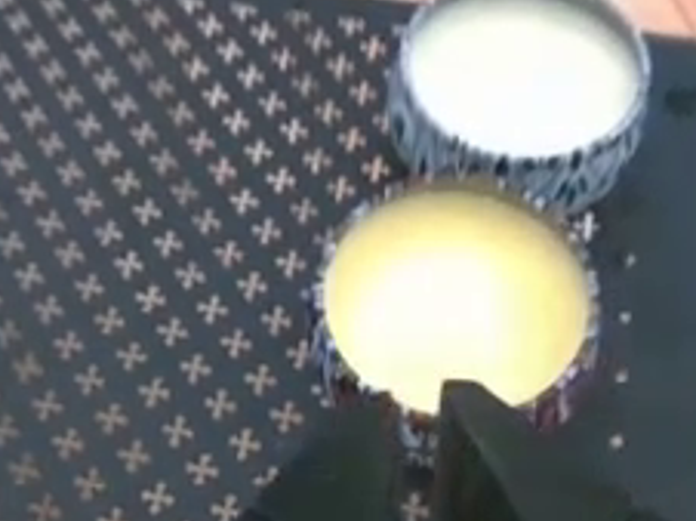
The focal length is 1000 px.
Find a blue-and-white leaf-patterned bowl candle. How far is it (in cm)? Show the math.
Position in the image: (515, 97)
Edge pixels: (400, 51), (644, 115)
Apparent size = sqrt((644 - 400)^2 + (115 - 51)^2) = 252 px
Actual size: about 5.9 cm
Depth = focal length * actual size / apparent size = 1000 * 5.9 / 252 = 23.4 cm
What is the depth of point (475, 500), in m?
0.090
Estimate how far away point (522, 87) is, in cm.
23.6
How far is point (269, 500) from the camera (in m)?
0.074
